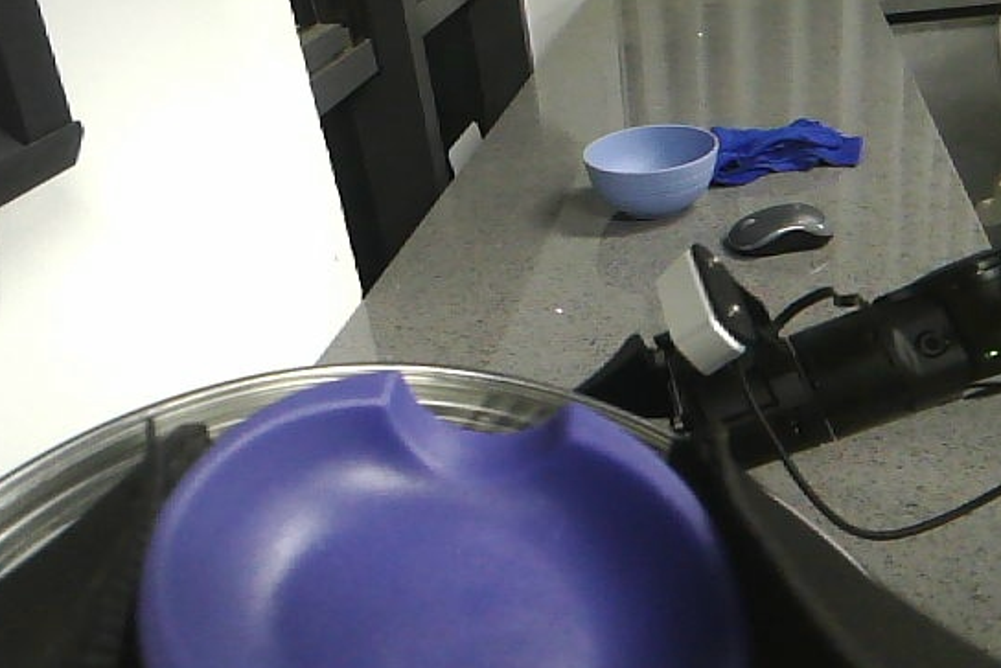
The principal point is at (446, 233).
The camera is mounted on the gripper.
Input: Using the camera axes x right, y down, z forward, what are the x, y, z coordinates of the mouse in centimetres?
Output: (31.6, -0.4, 86.2)
Input: camera frame is x right, y down, z forward. where is the light blue cup, in centimetres?
Output: (22.1, -6.1, 92.3)
